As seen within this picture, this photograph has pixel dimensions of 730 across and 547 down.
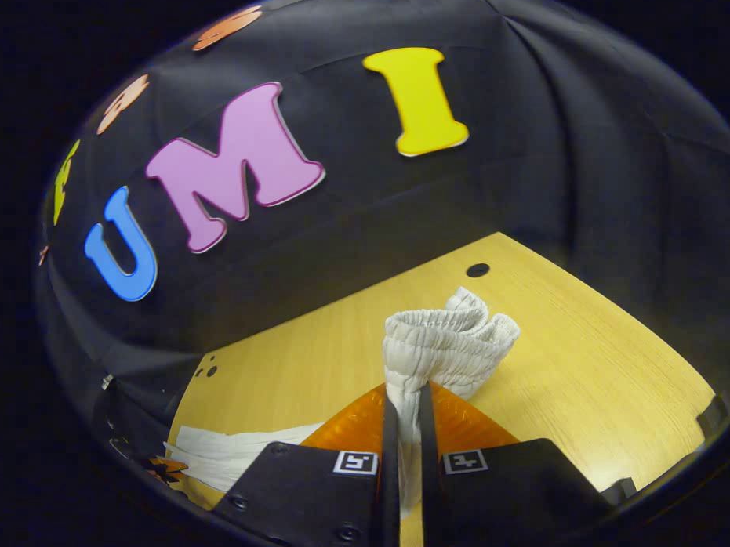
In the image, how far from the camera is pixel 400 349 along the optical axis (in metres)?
0.14

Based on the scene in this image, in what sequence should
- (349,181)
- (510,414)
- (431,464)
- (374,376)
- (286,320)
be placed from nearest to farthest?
(431,464) < (510,414) < (374,376) < (349,181) < (286,320)

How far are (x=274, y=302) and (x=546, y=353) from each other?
604mm

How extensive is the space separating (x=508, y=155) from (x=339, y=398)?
2.225 ft

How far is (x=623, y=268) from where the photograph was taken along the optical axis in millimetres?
368

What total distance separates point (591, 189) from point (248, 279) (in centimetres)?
88.3

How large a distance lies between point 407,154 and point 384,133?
0.234 ft

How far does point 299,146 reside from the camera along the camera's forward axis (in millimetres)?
434

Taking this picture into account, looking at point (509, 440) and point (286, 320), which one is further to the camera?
point (286, 320)

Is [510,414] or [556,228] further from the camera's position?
[556,228]

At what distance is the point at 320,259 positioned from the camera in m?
0.58

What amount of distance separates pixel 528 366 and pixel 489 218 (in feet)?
1.50

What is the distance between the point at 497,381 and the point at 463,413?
21.5cm

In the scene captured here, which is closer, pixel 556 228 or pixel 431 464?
pixel 431 464

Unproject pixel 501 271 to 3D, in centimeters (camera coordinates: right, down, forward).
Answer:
(27.1, -0.5, 45.0)

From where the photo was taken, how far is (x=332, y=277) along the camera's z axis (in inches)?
24.06

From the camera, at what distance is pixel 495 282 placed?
43.0cm

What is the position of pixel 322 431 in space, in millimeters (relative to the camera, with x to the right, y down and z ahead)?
(-21, 73, 84)

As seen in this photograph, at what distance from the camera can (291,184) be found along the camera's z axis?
47.5 cm

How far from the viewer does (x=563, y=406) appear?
166 mm

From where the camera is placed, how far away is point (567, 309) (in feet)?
0.93

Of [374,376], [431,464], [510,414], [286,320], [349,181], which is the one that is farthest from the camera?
[286,320]

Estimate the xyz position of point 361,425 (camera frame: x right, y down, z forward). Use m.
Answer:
(-0.005, 0.073, 0.090)
